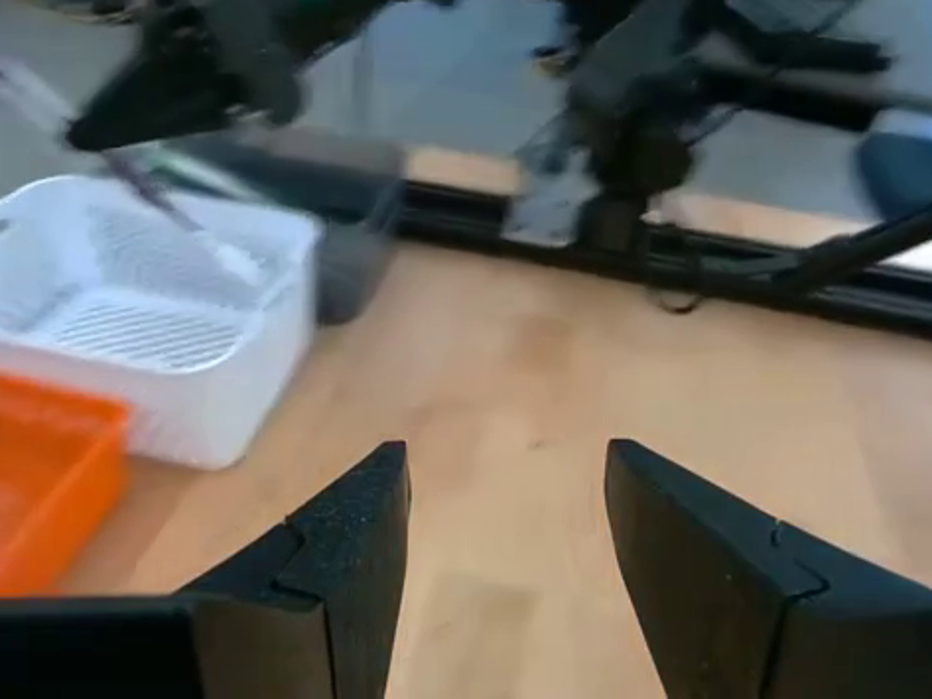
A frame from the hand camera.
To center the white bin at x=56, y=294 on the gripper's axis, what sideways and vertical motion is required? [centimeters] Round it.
Left by 27 cm, down by 5 cm
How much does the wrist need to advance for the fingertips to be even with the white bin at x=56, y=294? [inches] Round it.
12 in
